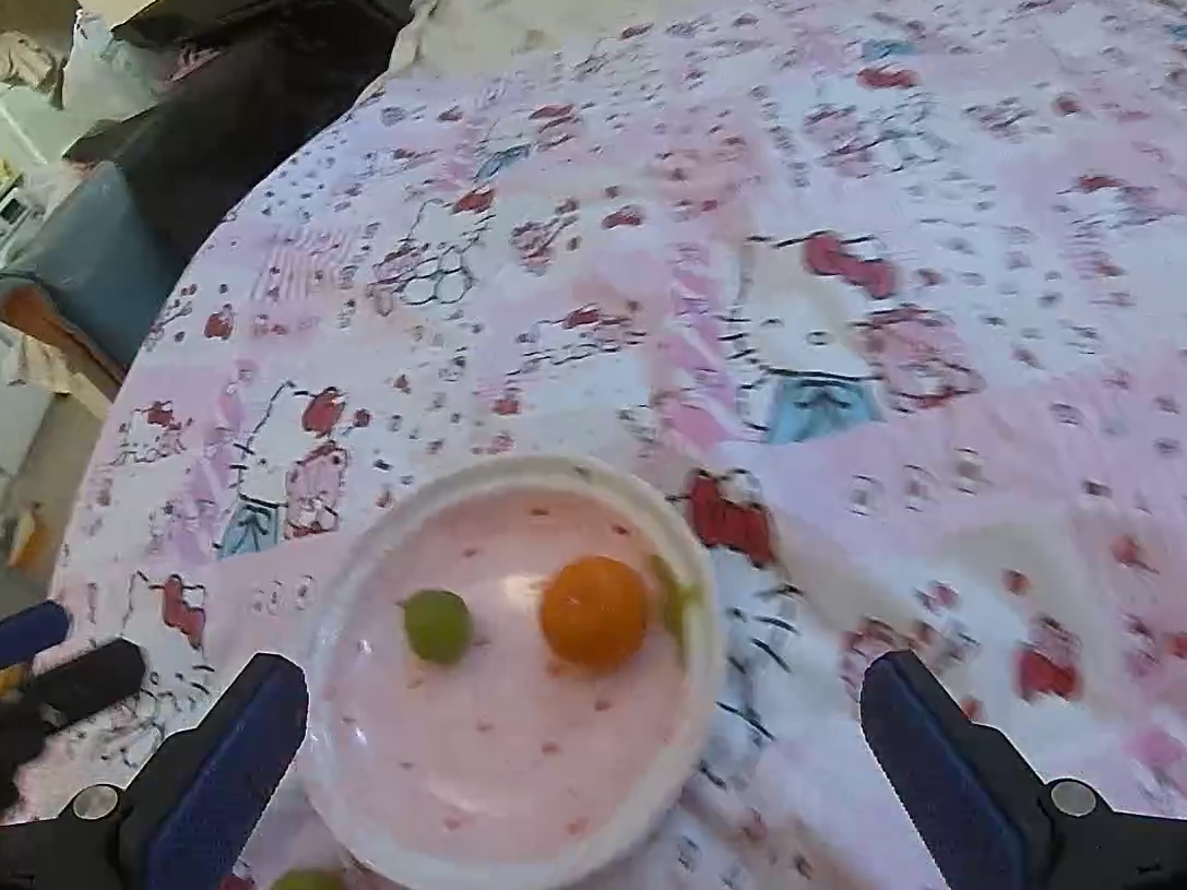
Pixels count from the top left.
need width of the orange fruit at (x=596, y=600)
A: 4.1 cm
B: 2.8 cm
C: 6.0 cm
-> A
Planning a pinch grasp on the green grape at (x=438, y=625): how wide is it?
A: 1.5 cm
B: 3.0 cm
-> B
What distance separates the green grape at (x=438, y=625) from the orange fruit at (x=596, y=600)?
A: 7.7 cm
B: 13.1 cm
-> A
